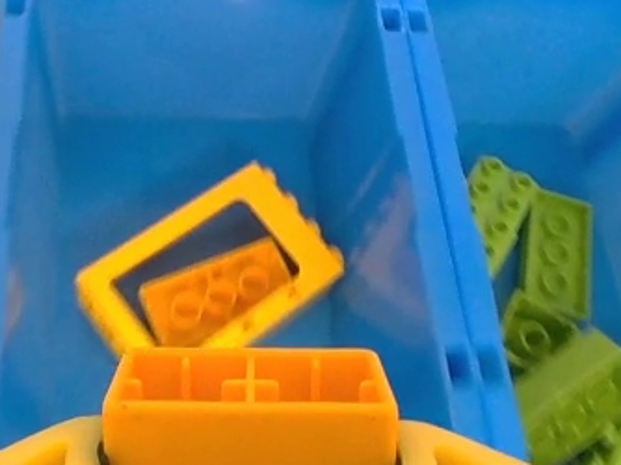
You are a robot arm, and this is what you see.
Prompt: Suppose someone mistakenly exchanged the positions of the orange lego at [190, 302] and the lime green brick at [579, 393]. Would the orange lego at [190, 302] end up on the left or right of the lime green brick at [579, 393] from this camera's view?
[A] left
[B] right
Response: B

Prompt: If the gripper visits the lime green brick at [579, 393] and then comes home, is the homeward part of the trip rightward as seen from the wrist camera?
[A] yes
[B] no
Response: B

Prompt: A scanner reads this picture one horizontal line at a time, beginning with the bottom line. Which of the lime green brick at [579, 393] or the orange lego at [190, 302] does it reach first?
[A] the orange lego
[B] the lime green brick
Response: B

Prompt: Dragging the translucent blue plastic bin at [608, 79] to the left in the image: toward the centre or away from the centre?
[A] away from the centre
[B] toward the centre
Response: B

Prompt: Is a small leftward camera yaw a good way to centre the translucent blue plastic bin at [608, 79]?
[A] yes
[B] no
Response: B

